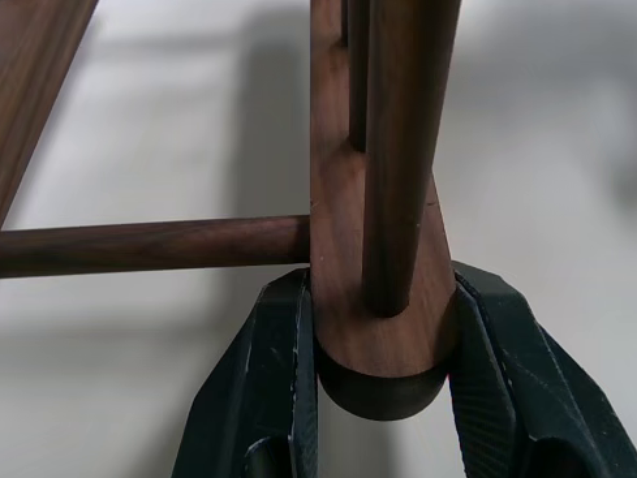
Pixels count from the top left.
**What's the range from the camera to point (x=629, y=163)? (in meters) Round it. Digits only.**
0.17

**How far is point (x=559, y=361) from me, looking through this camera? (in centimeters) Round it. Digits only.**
7

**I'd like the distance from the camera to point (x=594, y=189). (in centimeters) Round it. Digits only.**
16

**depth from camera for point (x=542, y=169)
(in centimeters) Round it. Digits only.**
17

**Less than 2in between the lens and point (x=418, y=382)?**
no

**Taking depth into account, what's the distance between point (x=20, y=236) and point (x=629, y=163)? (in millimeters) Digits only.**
178

